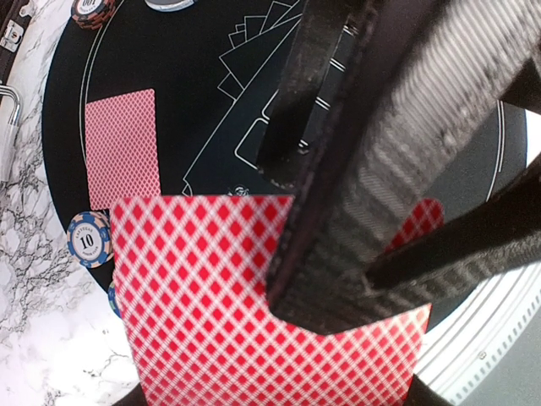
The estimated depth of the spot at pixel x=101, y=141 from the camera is 0.192 m.
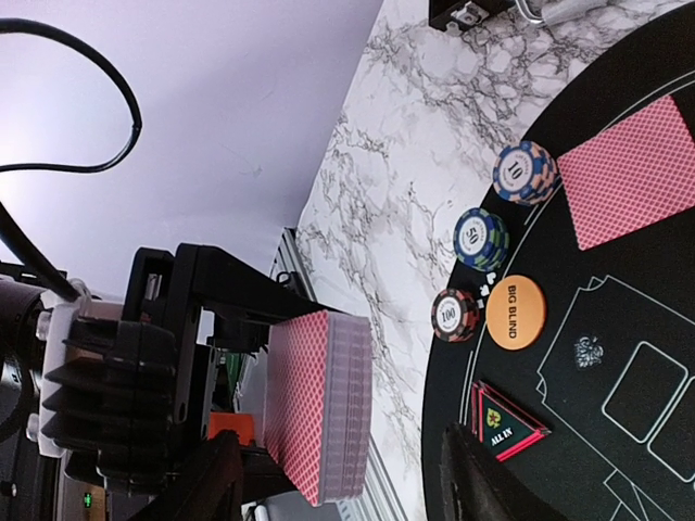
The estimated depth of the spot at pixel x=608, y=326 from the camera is 0.166 m.
